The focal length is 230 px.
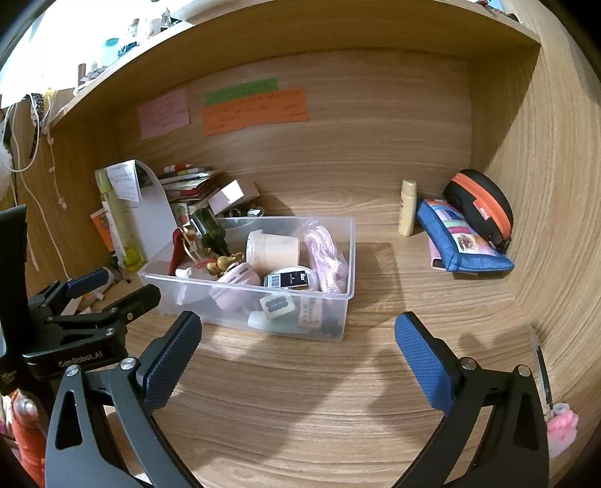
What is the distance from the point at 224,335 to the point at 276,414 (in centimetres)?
11.9

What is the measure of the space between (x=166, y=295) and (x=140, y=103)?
0.454 metres

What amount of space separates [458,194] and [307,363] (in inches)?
12.84

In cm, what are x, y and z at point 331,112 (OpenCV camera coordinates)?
(5.9, -23.9, 35.2)

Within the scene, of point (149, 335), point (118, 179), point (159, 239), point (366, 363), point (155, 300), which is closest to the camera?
point (155, 300)

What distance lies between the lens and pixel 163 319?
0.918 feet

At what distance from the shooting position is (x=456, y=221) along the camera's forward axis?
288 mm

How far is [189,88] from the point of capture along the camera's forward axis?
34.7 cm

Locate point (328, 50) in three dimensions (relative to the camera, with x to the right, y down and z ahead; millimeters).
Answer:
(53, -342, 287)

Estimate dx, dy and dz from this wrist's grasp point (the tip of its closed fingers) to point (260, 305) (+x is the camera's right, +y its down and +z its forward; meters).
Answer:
(-0.037, 0.018, 0.091)

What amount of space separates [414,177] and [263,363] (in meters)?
0.394

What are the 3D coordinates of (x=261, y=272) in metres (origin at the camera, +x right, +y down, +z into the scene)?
(-0.047, 0.029, 0.298)

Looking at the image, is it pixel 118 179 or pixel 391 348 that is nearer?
pixel 391 348

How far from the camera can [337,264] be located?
23.2cm

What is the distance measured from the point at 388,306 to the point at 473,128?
36.8cm

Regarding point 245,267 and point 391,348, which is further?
point 245,267

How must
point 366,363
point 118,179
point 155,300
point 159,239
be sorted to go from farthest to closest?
1. point 159,239
2. point 118,179
3. point 366,363
4. point 155,300

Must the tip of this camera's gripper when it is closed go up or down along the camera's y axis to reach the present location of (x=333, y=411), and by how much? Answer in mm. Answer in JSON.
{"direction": "down", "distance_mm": 104}

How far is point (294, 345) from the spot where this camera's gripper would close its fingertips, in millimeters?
125

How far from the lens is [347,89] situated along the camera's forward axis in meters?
0.323

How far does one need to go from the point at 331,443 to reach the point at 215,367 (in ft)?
0.461

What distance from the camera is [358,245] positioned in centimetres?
39.3

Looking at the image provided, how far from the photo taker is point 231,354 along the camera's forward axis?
229mm

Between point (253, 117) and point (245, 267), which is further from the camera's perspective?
point (253, 117)

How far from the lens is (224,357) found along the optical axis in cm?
22.5

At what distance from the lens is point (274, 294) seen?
0.676 ft

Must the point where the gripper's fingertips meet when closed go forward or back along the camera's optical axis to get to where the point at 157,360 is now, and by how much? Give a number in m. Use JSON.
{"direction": "back", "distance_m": 0.063}
